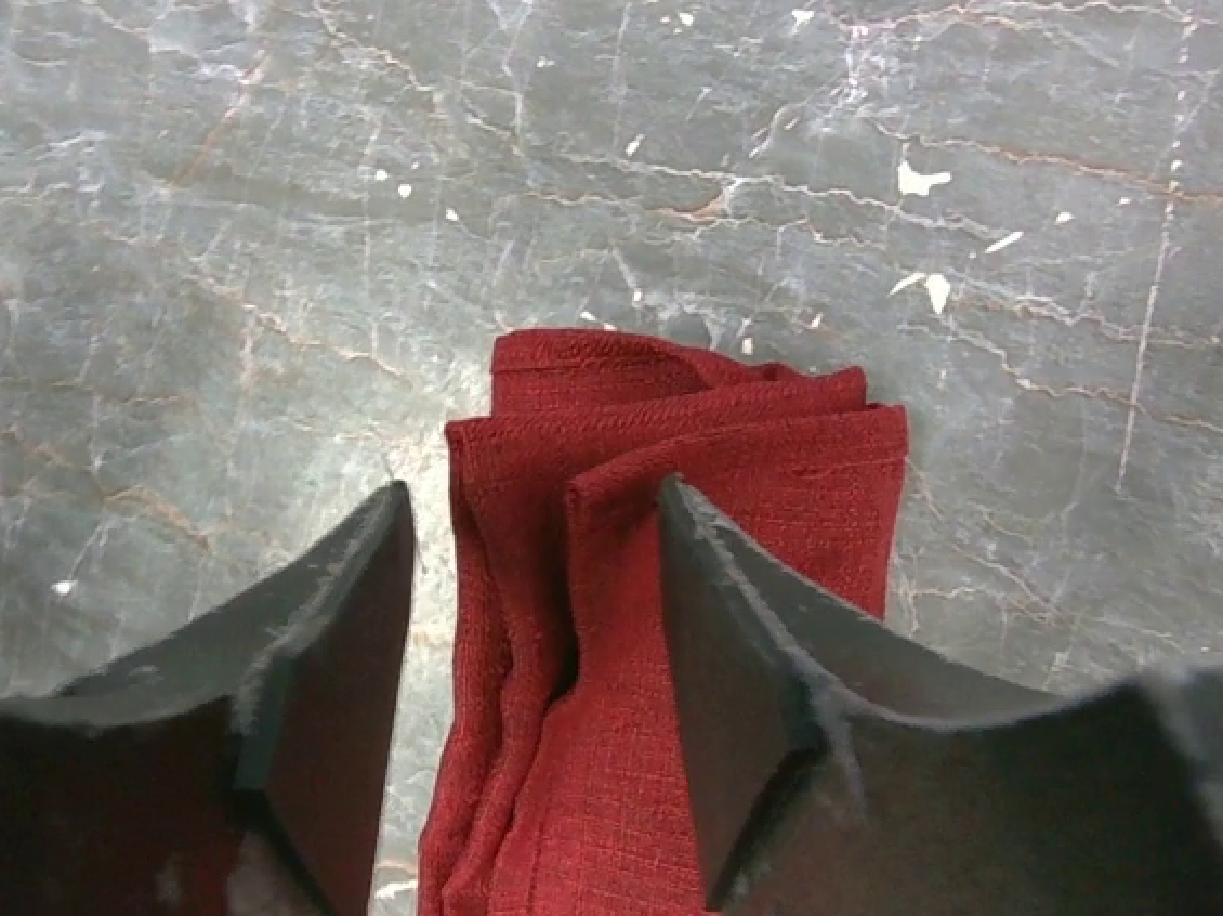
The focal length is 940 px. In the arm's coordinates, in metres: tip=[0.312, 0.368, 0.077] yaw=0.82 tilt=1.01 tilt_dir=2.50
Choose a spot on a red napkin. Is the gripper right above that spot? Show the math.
Red napkin: at (622, 408)
Going straight down, the gripper lands at: (569, 505)
Error right in the image ≈ 0.011 m
Error up in the image ≈ 0.019 m
Image right, in the arm's axes = (cos(yaw), sin(yaw)) = (cos(0.82), sin(0.82)) = (0.682, 0.731)
Image up, in the arm's axes = (-sin(yaw), cos(yaw)) = (-0.731, 0.682)
Move = error right × image right + error up × image up = 0.011 × (0.682, 0.731) + 0.019 × (-0.731, 0.682) = (-0.006, 0.021) m
Target = tip + move = (0.312, 0.368) + (-0.006, 0.021) = (0.306, 0.389) m
Distance to move = √((-0.006)² + 0.021²) = 0.022 m
Lined up (within 0.02 m)? 0.022 ≥ 0.02, so no
